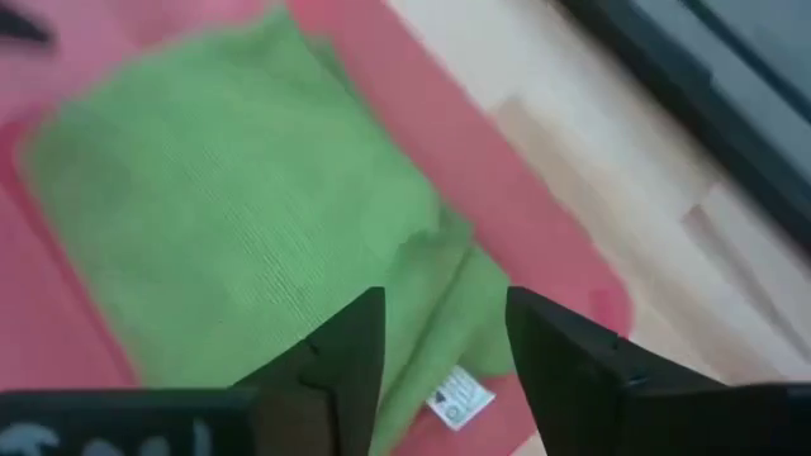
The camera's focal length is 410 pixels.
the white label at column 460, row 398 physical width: 20 mm
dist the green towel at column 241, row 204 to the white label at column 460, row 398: 130 mm
